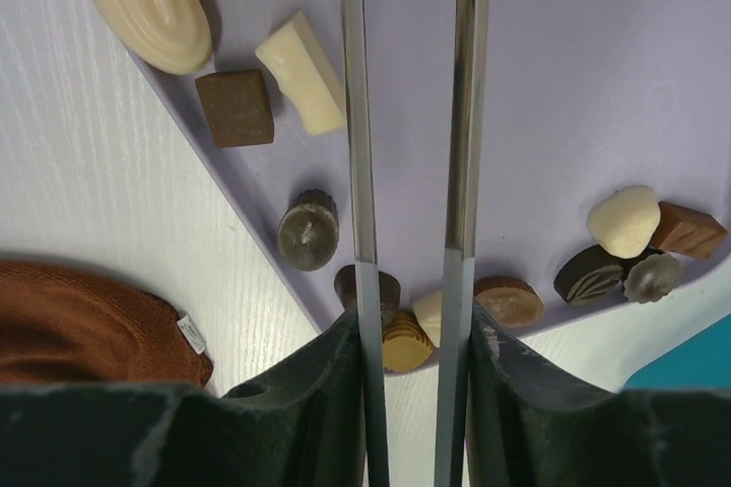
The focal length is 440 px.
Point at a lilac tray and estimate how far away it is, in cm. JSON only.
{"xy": [632, 83], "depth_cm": 17.6}
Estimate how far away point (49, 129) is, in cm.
16.0
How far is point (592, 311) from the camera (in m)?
0.236
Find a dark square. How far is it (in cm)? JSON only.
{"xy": [234, 96], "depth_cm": 14.4}
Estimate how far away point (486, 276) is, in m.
0.225
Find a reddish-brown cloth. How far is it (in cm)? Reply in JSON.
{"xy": [78, 329], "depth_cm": 21.1}
